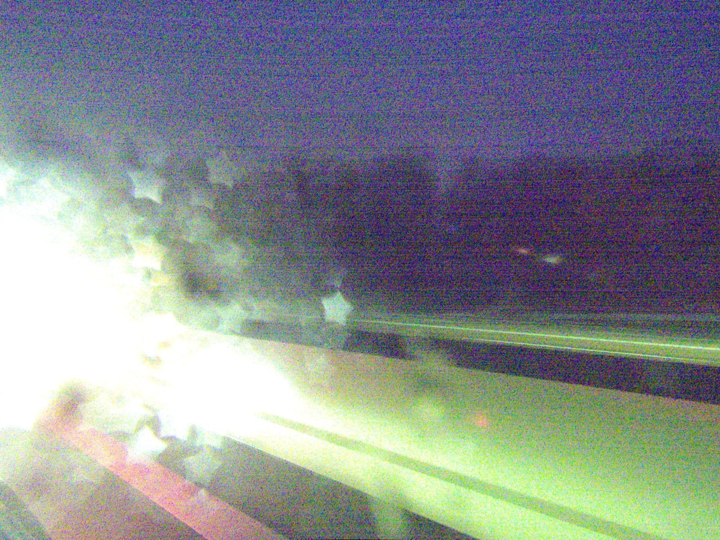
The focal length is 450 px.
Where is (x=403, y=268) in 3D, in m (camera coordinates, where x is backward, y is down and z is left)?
(-43.10, -0.14, -4.15)

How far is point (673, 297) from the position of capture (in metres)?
27.1

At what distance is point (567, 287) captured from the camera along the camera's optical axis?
34.1 m

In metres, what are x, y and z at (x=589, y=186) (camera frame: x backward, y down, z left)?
(-35.05, -6.35, -17.83)

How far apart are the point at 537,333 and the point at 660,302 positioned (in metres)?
14.8

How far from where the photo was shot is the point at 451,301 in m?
37.2

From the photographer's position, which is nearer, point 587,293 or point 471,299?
point 587,293

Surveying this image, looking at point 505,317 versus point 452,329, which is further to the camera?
point 505,317

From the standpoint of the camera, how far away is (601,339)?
15892 millimetres

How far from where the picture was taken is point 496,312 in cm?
3057

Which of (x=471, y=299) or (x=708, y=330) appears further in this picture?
(x=471, y=299)

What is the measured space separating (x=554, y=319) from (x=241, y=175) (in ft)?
93.7

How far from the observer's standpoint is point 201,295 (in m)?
59.2

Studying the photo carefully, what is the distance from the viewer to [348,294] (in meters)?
45.1

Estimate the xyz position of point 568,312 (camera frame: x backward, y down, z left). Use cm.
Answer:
(-2810, 260, -1296)

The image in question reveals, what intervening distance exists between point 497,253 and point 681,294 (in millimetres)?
13708

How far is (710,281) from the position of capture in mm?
27206

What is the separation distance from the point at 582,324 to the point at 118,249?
57745mm

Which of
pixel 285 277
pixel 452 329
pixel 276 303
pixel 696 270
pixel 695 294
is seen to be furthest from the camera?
pixel 285 277

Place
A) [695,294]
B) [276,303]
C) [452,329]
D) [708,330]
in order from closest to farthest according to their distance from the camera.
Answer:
[452,329] → [708,330] → [695,294] → [276,303]

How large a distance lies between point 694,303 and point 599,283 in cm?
715

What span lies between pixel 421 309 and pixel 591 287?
12951 mm

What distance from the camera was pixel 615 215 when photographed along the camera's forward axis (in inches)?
1373
